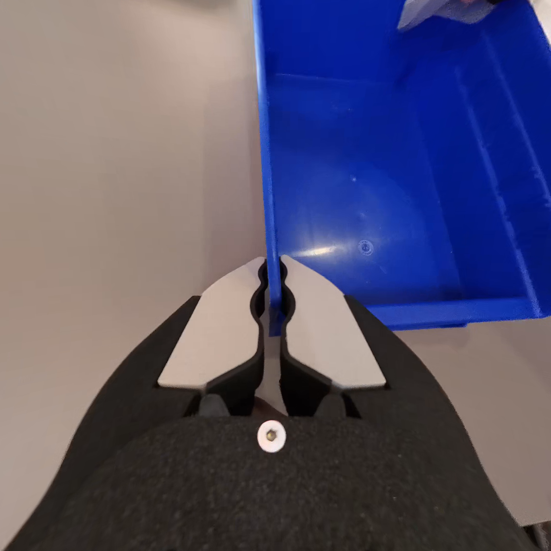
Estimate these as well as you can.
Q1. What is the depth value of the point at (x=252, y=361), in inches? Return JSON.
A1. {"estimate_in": 2.7}

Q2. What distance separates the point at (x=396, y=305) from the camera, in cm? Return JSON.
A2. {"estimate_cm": 15.8}

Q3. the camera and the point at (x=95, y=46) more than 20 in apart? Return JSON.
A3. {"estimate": false}

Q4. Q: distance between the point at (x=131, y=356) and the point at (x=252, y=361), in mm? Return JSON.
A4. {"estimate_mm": 37}

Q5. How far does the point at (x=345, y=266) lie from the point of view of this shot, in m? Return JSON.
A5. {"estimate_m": 0.212}

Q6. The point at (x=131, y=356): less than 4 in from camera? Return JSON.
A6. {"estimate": true}

